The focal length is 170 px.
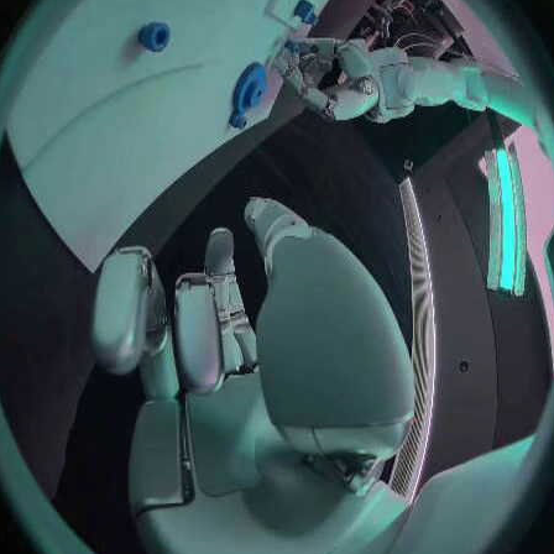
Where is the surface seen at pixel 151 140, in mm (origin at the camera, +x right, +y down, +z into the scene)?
(-103, -91, 96)

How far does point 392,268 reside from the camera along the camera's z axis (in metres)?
1.347

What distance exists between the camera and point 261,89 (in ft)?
0.553

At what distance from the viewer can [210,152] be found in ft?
0.660

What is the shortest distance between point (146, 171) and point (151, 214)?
0.211 feet

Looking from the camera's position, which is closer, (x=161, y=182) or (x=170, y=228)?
(x=161, y=182)

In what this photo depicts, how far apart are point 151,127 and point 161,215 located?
0.119 meters

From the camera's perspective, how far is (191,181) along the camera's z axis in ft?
0.706

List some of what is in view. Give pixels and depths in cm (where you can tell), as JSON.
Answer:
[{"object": "gear", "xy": [250, 93], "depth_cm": 16.2}, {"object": "board", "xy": [89, 115]}]

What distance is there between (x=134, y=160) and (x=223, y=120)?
0.132 metres

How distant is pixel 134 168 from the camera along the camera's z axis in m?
0.095

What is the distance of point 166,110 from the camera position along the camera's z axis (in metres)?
0.090

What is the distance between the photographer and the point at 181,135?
0.415 feet

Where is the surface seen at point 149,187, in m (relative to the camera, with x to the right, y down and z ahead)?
(-0.127, -0.072, 0.127)

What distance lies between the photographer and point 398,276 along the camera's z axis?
136.7 centimetres

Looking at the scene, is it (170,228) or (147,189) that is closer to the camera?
(147,189)
